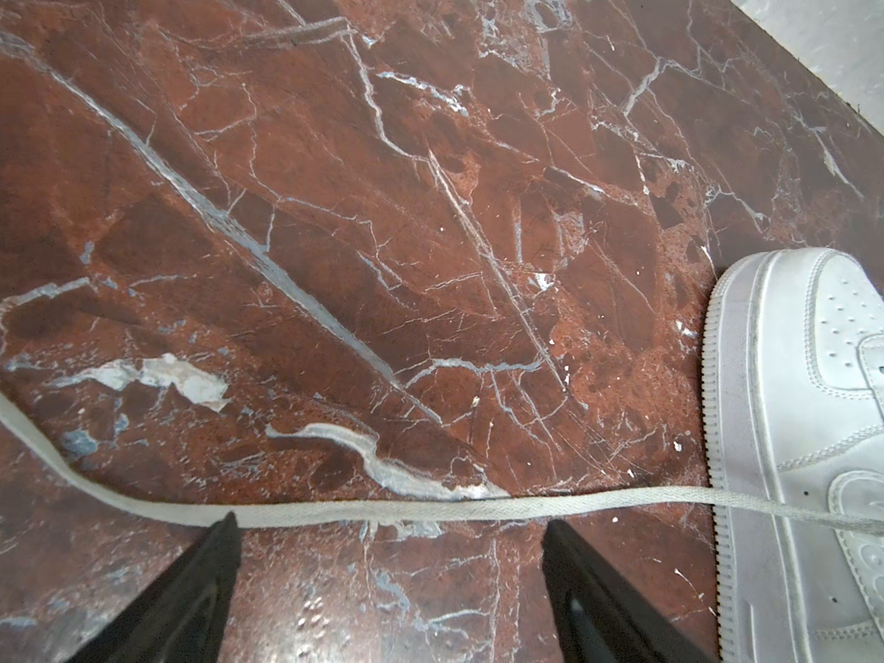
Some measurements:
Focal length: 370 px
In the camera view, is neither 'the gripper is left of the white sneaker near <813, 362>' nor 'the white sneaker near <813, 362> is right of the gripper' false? yes
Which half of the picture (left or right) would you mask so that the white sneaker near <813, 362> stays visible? left
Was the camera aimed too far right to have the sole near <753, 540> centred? no
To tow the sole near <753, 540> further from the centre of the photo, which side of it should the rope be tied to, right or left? right
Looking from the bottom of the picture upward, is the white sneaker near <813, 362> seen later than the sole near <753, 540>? yes
